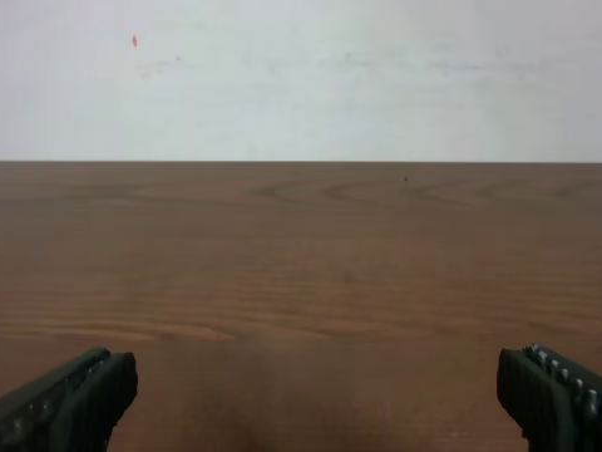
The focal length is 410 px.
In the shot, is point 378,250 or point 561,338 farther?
point 378,250

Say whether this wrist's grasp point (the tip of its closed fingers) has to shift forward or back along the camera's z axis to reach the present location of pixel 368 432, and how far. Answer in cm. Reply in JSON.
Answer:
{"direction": "forward", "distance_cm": 15.6}

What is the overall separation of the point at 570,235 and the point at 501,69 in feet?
0.836

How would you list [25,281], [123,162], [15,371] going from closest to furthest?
1. [15,371]
2. [25,281]
3. [123,162]

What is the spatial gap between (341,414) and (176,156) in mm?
467

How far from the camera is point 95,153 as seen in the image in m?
0.610

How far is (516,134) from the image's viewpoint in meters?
0.599

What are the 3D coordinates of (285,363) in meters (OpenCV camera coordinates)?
(-0.011, 0.101, 0.299)

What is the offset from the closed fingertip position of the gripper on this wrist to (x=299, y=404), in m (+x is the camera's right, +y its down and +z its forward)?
(-0.004, 0.085, 0.175)

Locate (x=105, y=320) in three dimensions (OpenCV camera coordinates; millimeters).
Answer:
(-159, 78, 338)

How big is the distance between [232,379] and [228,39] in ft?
1.407

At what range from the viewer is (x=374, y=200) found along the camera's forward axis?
1.687 feet

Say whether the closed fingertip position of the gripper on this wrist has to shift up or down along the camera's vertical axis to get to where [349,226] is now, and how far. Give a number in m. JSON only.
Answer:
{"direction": "up", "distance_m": 0.033}

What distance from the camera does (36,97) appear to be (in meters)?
0.569

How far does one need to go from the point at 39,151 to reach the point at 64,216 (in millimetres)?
193

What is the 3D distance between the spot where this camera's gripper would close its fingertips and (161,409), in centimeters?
21.6

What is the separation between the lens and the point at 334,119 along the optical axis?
585mm

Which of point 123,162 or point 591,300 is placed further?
point 123,162

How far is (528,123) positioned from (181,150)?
517 mm

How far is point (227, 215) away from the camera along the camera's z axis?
483 mm

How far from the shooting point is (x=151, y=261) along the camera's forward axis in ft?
1.334

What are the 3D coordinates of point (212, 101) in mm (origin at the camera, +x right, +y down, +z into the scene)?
(-122, -173, 571)

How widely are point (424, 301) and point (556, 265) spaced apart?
155 mm

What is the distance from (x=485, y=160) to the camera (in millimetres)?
620

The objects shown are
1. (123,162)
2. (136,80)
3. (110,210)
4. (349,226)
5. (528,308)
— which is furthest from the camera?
(123,162)

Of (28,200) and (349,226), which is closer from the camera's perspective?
(349,226)

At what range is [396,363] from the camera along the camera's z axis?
0.296 m
